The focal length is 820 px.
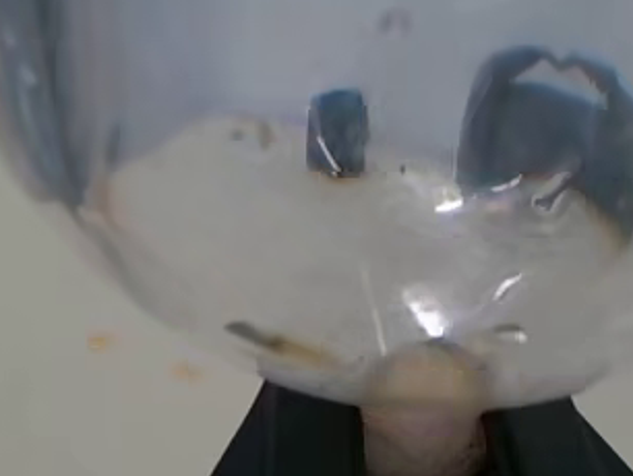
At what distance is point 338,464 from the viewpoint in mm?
65

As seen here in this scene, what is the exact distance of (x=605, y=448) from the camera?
7.1 cm

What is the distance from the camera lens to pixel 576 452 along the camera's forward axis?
0.226 ft

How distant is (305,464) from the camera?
0.214 ft

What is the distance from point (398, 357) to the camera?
7.2cm

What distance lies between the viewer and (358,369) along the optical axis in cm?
7.1

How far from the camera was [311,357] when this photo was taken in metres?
0.075

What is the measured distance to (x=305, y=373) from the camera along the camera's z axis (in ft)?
0.237
